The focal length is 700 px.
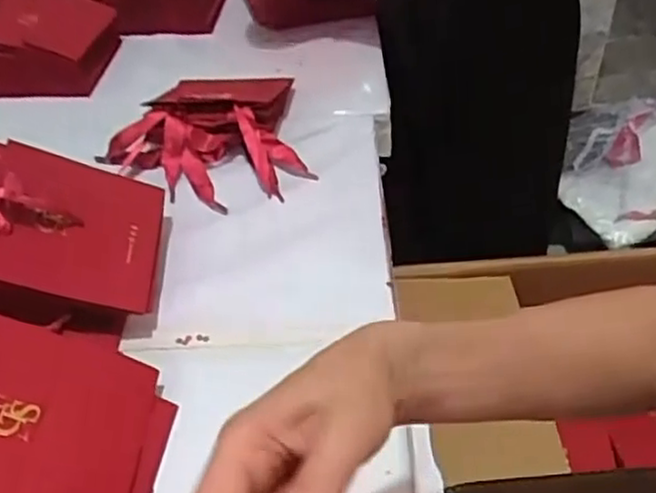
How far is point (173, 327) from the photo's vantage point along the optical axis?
0.592 metres

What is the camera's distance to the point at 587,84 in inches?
81.08

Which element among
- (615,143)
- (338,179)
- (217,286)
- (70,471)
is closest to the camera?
(70,471)

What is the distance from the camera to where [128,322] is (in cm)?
59.6

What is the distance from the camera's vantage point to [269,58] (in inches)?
35.42

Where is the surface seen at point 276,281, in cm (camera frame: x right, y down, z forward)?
(-4.6, 3.1, 62.2)

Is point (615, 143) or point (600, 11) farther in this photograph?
point (600, 11)

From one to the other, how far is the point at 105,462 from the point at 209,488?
9.68 inches

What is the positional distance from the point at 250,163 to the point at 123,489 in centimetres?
36.5

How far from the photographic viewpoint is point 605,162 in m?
1.233

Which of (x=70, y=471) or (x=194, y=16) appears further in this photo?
(x=194, y=16)

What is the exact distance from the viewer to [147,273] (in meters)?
0.597

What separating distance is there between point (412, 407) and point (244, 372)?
0.801ft

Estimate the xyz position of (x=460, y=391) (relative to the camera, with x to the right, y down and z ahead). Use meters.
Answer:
(0.068, 0.075, 0.361)

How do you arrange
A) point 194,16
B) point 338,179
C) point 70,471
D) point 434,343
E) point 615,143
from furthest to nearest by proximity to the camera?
point 615,143
point 194,16
point 338,179
point 70,471
point 434,343

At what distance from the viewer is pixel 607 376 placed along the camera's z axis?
390 millimetres

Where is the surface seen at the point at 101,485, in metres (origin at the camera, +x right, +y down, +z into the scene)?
(-0.153, 0.161, 0.467)

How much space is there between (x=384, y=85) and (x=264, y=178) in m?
0.229

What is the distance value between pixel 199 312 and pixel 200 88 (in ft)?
1.279

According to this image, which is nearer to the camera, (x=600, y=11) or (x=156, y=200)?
(x=156, y=200)

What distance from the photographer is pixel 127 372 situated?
0.524 metres

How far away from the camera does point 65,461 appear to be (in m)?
0.465
